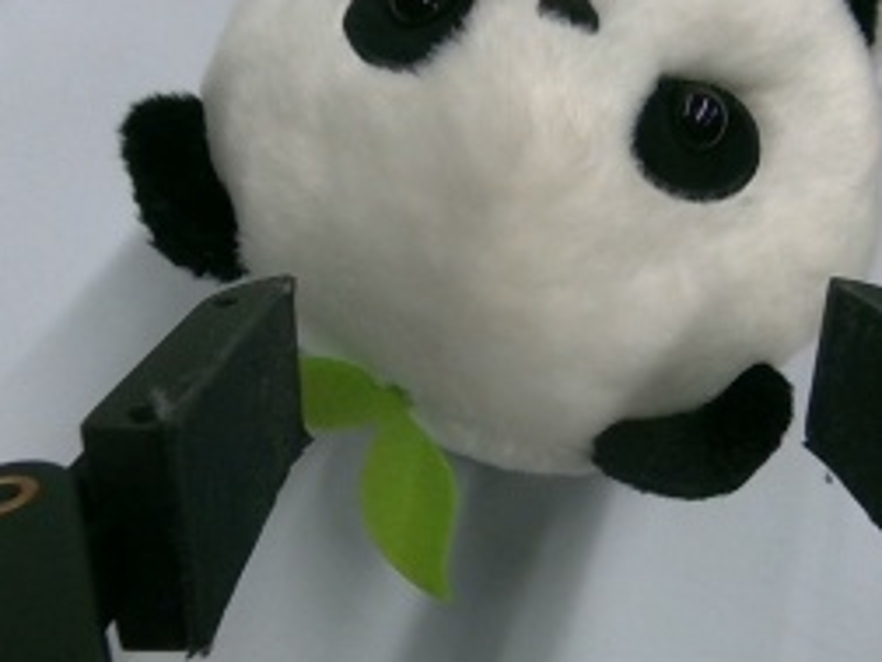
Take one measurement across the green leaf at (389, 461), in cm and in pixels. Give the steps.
Real size ≈ 4.0 cm
Edges: (330, 357), (446, 561)
Size in the image = √((446 - 330)² + (561 - 357)²) = 235 px
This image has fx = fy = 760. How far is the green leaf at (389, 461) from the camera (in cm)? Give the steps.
Depth = focal length × real size / size in the image = 760 × 4.0 / 235 = 12.9 cm
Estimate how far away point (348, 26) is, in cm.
12.3
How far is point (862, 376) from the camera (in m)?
0.092
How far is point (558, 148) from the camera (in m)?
0.111
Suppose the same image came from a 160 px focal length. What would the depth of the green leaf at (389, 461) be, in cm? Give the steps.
Depth = focal length × real size / size in the image = 160 × 4.0 / 235 = 2.7 cm
